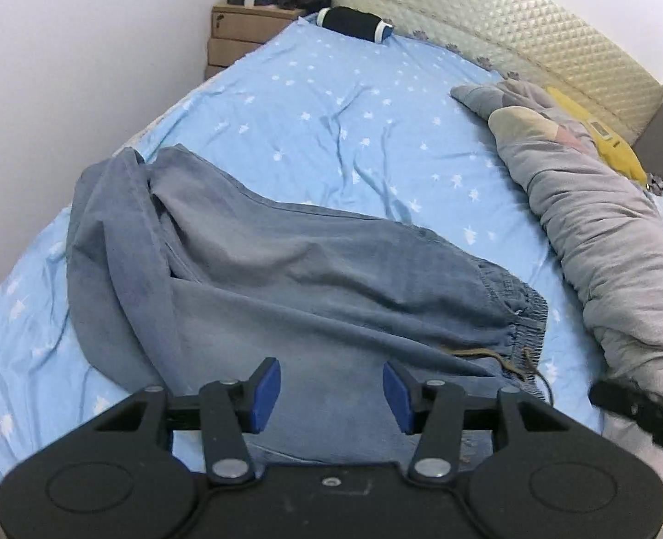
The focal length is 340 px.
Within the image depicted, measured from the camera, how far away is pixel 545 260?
0.571 meters

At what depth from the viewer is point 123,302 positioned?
1.013ft

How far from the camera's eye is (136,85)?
38.35 inches

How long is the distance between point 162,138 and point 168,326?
0.426 metres

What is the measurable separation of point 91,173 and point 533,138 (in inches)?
33.53

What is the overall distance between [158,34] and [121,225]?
109.2 centimetres

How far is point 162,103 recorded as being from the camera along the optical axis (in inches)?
46.14

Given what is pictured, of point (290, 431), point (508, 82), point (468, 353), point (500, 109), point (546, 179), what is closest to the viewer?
point (290, 431)

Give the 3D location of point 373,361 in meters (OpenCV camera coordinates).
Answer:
(0.044, 0.097, 0.351)

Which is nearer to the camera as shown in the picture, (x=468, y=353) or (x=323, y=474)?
(x=323, y=474)

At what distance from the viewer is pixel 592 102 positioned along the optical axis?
3.759 ft

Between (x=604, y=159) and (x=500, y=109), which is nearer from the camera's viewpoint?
(x=500, y=109)

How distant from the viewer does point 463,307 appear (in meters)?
0.411

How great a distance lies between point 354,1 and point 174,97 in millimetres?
922

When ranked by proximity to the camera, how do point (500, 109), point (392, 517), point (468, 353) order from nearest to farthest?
point (392, 517)
point (468, 353)
point (500, 109)

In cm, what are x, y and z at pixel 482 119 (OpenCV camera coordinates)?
(44.9, -45.4, 88.0)

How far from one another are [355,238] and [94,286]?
1.111ft

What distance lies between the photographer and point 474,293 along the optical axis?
420 mm

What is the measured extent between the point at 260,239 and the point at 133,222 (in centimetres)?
16.2

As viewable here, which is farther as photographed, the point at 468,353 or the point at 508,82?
the point at 508,82

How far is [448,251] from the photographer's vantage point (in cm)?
47.6

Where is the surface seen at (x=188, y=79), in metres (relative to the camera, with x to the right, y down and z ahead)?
(-0.639, -0.858, 1.265)

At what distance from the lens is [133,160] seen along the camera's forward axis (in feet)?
1.317
